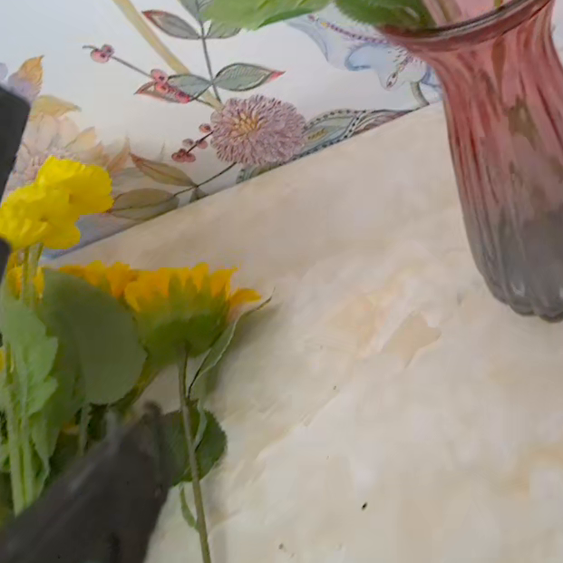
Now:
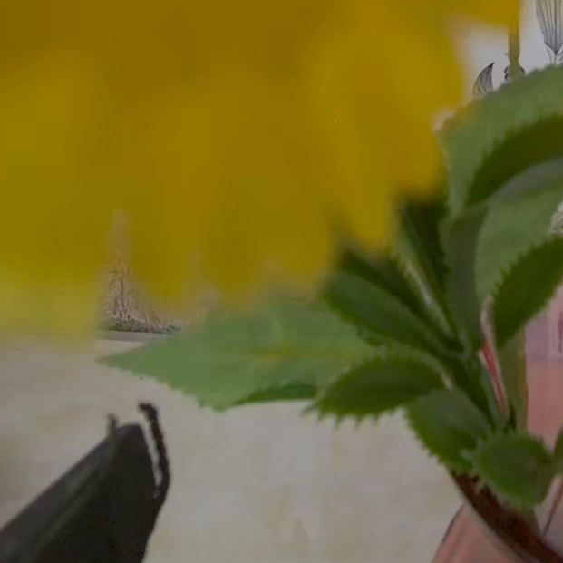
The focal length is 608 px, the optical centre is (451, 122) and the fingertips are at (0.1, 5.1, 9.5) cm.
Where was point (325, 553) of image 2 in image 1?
[432, 210]
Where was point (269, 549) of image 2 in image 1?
[399, 221]
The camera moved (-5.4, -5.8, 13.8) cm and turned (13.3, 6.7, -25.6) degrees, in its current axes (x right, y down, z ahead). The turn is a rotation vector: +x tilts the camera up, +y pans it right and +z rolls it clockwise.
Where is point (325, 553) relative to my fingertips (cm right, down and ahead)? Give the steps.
Same point in image 1: (432, 210)
Lens distortion: small, but non-square pixels can throw off triangulation
Estimated depth ≈ 30.4 cm
Right of the camera ≈ -6.3 cm
Down from the camera ≈ 20.2 cm
Offset = (right, down, depth) - fingertips = (-6.3, 20.2, 30.4) - (0.1, 5.1, 9.5) = (-6.4, 15.1, 20.9) cm
Would closing now pinch that exact spot? no
